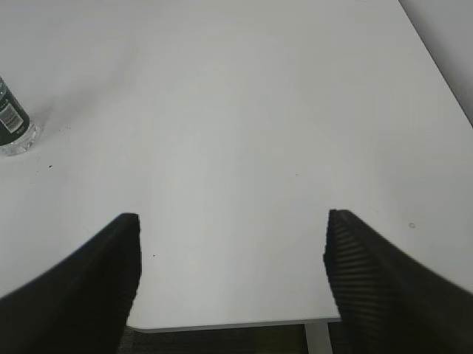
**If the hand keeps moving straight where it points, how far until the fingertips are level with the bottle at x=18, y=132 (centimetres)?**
31.1 centimetres or so.

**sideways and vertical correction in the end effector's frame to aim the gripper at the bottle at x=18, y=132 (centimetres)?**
Go 24.6 centimetres to the left and 7.0 centimetres down.

